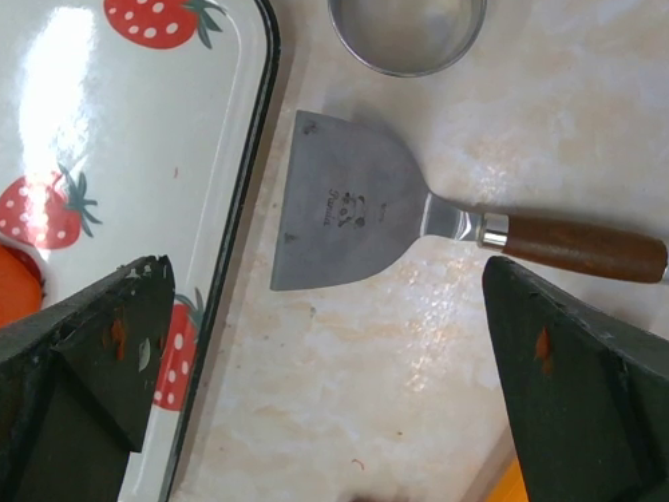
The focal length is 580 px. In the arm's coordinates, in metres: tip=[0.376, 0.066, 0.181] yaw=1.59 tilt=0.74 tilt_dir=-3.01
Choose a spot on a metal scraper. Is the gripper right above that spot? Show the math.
Metal scraper: at (364, 206)
Spot straight below the gripper: (356, 189)
Error right in the picture ≈ 0.004 m
Error up in the picture ≈ -0.010 m
Picture right, in the arm's axes = (cos(yaw), sin(yaw)) = (cos(1.59), sin(1.59)) = (-0.019, 1.000)
Picture up, in the arm's axes = (-sin(yaw), cos(yaw)) = (-1.000, -0.019)
Move = error right * picture right + error up * picture up = 0.004 * (-0.019, 1.000) + (-0.010) * (-1.000, -0.019) = (0.010, 0.004) m
Goal = tip + move = (0.376, 0.066) + (0.010, 0.004) = (0.386, 0.070) m
Length of the move = sqrt(0.010^2 + 0.004^2) = 0.011 m
Lined up (within 0.02 m)? 0.011 < 0.02, so yes
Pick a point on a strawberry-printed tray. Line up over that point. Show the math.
Strawberry-printed tray: at (32, 52)
Spot straight below the gripper: (356, 189)
Error right in the picture ≈ -0.180 m
Error up in the picture ≈ 0.068 m
Picture right, in the arm's axes = (cos(yaw), sin(yaw)) = (cos(1.59), sin(1.59)) = (-0.019, 1.000)
Picture up, in the arm's axes = (-sin(yaw), cos(yaw)) = (-1.000, -0.019)
Move = error right * picture right + error up * picture up = -0.180 * (-0.019, 1.000) + 0.068 * (-1.000, -0.019) = (-0.065, -0.181) m
Goal = tip + move = (0.376, 0.066) + (-0.065, -0.181) = (0.311, -0.115) m
Length of the move = sqrt((-0.065)^2 + (-0.181)^2) = 0.192 m
Lined up before moving (within 0.02 m)? 0.192 >= 0.02, so no
